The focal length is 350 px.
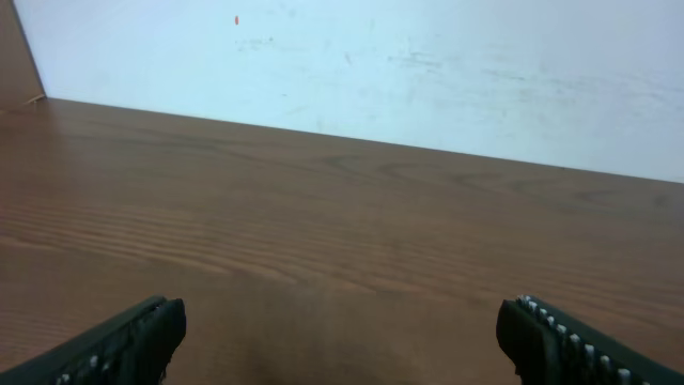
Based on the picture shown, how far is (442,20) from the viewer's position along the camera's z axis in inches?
20.26

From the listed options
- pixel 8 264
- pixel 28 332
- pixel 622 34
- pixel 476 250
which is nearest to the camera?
pixel 28 332

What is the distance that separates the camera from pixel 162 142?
518 mm

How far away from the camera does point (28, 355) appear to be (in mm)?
236

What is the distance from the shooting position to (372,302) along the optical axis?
12.28 inches

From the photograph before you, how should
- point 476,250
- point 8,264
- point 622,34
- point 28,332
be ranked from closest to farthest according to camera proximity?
point 28,332 → point 8,264 → point 476,250 → point 622,34

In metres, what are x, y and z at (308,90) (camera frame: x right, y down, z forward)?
(-0.061, -0.170, 0.577)

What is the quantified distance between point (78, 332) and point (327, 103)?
0.451 metres

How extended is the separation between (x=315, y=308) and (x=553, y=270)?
0.268 meters

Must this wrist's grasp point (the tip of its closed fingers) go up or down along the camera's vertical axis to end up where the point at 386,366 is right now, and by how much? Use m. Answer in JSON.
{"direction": "down", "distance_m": 0.097}

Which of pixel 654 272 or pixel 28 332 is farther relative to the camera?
pixel 654 272

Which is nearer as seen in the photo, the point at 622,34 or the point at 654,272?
the point at 654,272

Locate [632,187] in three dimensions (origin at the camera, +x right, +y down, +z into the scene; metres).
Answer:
(0.492, -0.009, 0.589)

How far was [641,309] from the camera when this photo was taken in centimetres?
34.4

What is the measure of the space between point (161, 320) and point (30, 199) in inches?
16.31

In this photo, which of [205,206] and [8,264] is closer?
[8,264]

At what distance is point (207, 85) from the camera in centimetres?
58.0

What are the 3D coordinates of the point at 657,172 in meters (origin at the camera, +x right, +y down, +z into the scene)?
(0.569, -0.037, 0.625)

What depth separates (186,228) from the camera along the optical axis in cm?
36.5

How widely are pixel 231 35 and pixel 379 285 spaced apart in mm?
445

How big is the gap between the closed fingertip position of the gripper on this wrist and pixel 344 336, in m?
0.202

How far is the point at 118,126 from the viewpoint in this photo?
545mm

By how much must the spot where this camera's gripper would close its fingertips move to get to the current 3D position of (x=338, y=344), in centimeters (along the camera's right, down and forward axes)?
(-0.4, 8.6, 17.7)

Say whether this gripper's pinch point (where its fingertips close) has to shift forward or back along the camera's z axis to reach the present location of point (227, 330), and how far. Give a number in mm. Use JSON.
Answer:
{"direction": "forward", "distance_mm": 176}

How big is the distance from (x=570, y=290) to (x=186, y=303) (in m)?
0.371

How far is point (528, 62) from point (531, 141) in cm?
13.8

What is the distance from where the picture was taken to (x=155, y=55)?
55.9 centimetres
